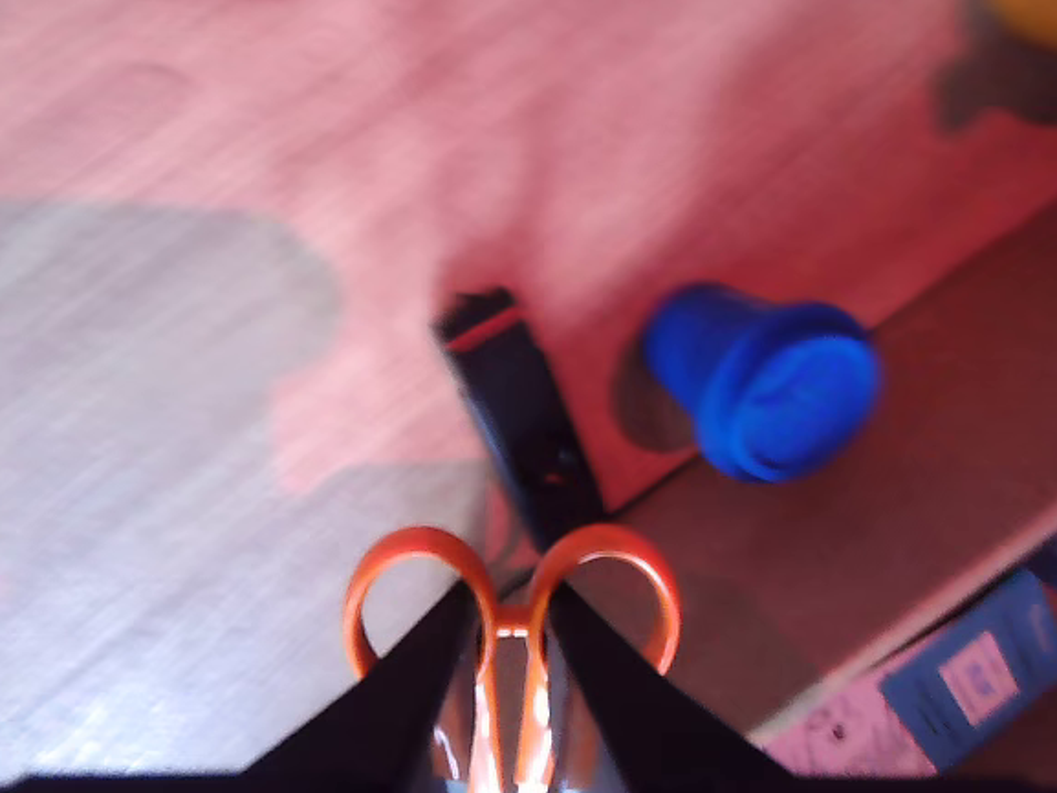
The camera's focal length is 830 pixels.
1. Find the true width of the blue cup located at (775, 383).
0.034 m
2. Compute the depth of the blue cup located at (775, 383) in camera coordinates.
0.155 m
